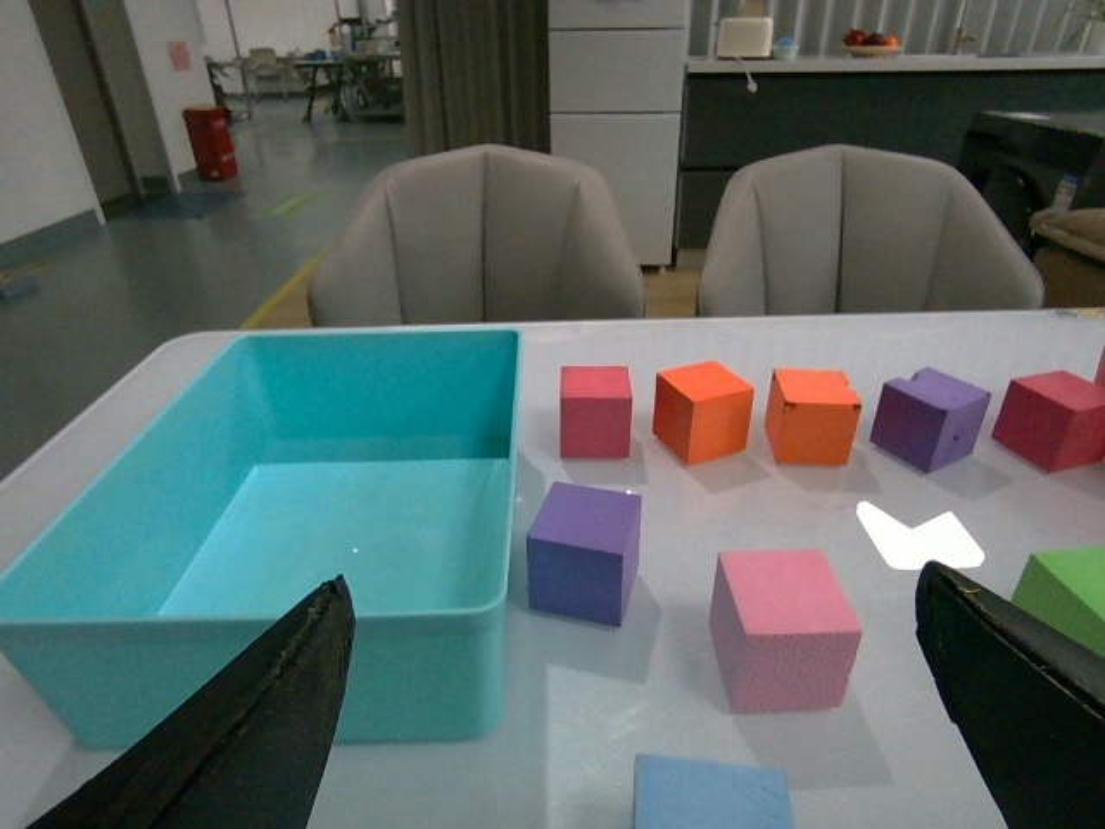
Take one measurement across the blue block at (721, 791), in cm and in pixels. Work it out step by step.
Actual span ≈ 6.0 cm
Edges: (634, 791), (788, 791)
Span in the image = 788 - 634 = 154 px
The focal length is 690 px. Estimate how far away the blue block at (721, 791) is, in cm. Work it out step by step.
Distance from the camera = focal length · actual span / span in the image = 690 · 6.0 / 154 = 26.9 cm
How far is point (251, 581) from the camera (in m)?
0.462
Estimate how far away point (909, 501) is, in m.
0.528
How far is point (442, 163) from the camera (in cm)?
102.0
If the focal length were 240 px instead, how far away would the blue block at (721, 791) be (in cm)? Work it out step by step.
Distance from the camera = focal length · actual span / span in the image = 240 · 6.0 / 154 = 9.4 cm
